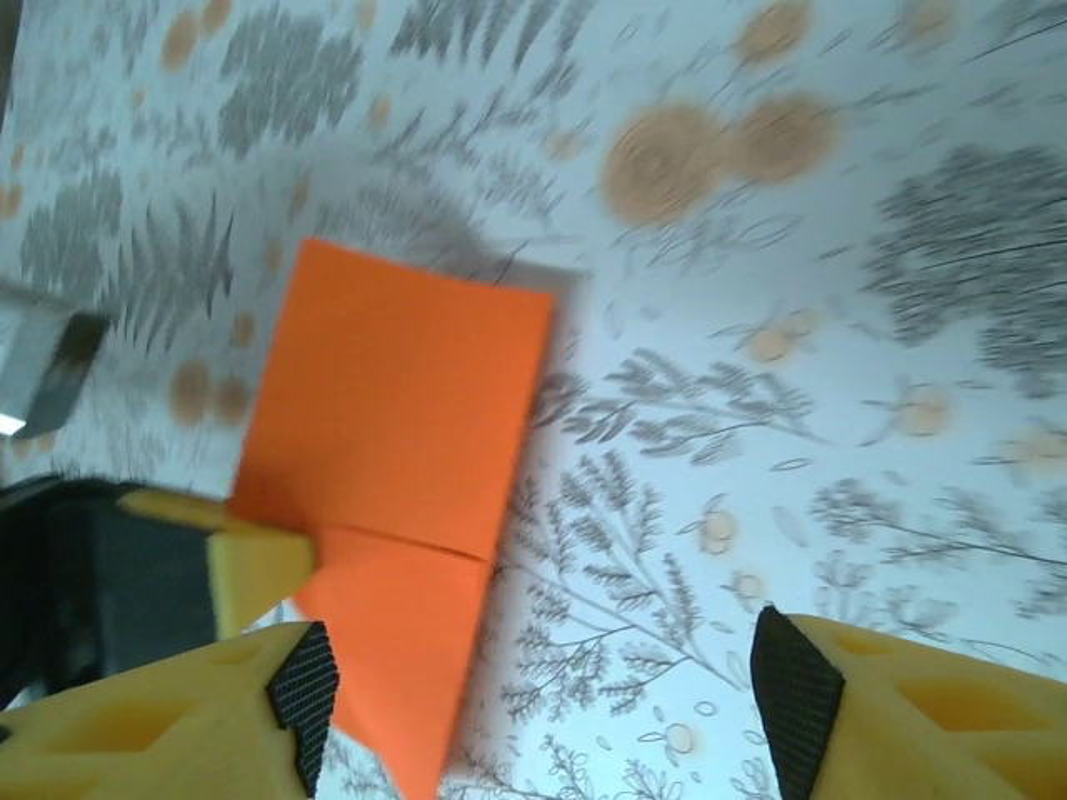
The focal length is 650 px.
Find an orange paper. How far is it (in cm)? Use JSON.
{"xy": [384, 445], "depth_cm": 24.2}
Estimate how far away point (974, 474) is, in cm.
17.4
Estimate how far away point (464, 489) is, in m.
0.24
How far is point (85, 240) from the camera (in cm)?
46.0
